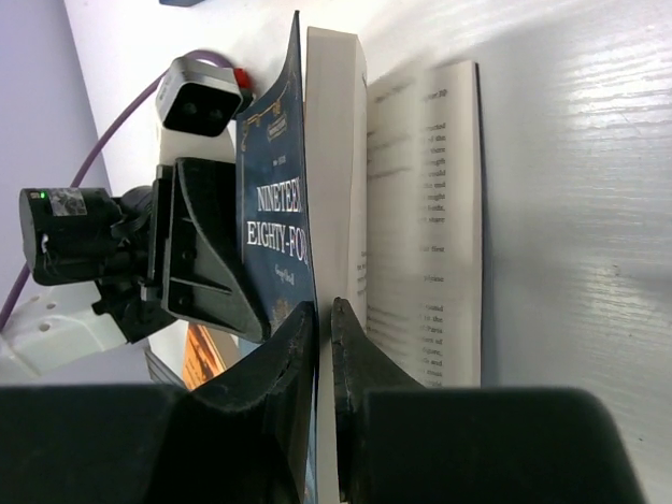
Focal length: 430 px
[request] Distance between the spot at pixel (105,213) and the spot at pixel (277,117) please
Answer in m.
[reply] 0.194 metres.
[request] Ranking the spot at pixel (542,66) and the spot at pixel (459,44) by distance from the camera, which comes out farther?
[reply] The spot at pixel (459,44).
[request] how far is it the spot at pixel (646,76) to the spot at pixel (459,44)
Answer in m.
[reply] 0.072 metres.
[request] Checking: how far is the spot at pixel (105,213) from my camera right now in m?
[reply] 0.307 metres.
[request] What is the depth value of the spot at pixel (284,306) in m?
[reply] 0.192 metres.
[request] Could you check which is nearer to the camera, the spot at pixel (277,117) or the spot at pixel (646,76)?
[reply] The spot at pixel (646,76).
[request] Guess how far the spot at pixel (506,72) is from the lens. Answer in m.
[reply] 0.162 metres.
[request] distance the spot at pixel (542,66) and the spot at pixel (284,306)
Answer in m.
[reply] 0.140 metres.
